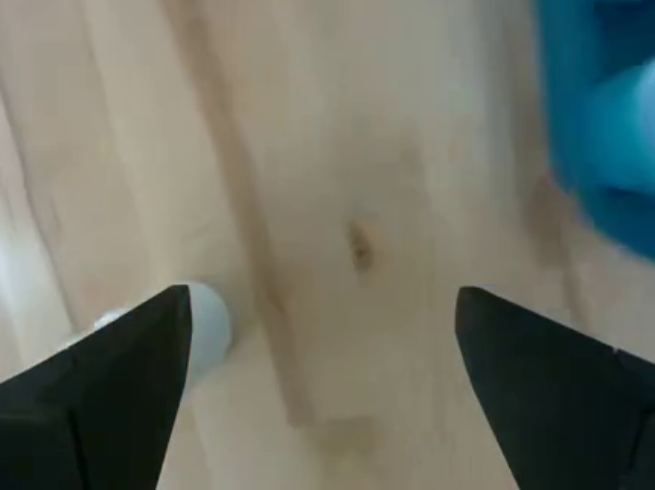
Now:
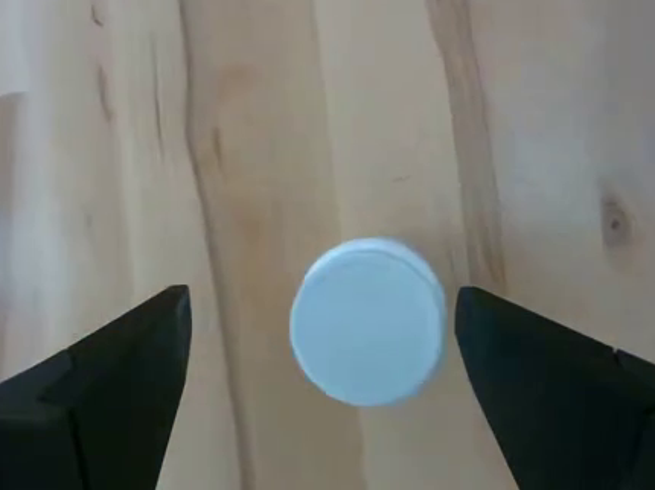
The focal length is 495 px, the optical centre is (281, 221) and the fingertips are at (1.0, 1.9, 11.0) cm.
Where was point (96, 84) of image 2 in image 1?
out of view
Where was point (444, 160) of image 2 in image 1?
[222, 213]
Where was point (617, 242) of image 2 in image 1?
[364, 266]
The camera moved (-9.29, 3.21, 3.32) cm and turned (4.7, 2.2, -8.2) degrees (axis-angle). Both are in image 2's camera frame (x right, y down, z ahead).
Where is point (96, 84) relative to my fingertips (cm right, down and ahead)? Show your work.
Same point in image 1: out of view, so can't triangulate
Estimated depth ≈ 21.3 cm
Right of the camera = (x − centre x) × depth ÷ focal length = (96 − 281) × 21.3 ÷ 495 = -8.0 cm
Down from the camera = (y − centre y) × depth ÷ focal length = (84 − 221) × 21.3 ÷ 495 = -5.9 cm
Offset = (right, down, depth) − fingertips = (-8.0, -5.9, 21.3) − (1.0, 1.9, 11.0) = (-9.0, -7.8, 10.3) cm
Between the fingers? no
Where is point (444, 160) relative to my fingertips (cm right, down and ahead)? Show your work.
Same point in image 1: (222, 213)
Lens distortion: small
With the camera's turn undone = (222, 213) rotated by (-4.7, -2.2, 8.2) degrees = (201, 244)
Disparity in x = 201 − 444 = -243 px
Pixels from centre = 201 − 281 = -80 px
Depth = (focal length × move right − pixels from centre × move ahead) ÷ disparity = (495 × (-9.29) − (-80) × 3.32) ÷ (-243) = (-4598.55 − (-265.6)) ÷ (-243) = -4332.95 ÷ (-243) = 17.8 cm
Right of the camera = (x − centre x) × depth ÷ focal length = (444 − 281) × 17.8 ÷ 495 = 5.9 cm
Down from the camera = (y − centre y) × depth ÷ focal length = (160 − 221) × 17.8 ÷ 495 = -2.2 cm
Offset = (right, down, depth) − fingertips = (5.9, -2.2, 17.8) − (1.0, 1.9, 11.0) = (4.9, -4.1, 6.8) cm
Between the fingers? no
